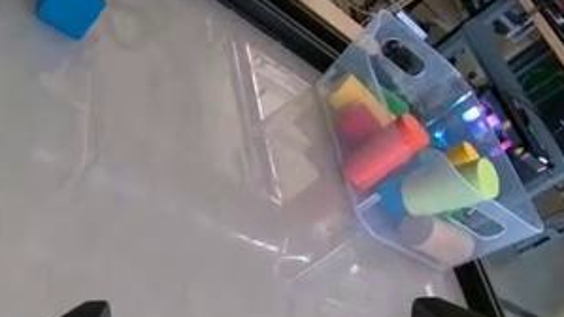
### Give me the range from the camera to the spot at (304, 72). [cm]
Roughly 57.2 cm

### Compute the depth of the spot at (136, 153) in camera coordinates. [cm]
Roughly 32.8 cm

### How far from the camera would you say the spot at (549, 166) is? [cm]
Roughly 314.8 cm

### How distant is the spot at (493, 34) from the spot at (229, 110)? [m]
Roughly 3.645 m

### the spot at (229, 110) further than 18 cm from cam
Yes

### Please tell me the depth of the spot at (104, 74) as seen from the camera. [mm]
Roughly 350 mm

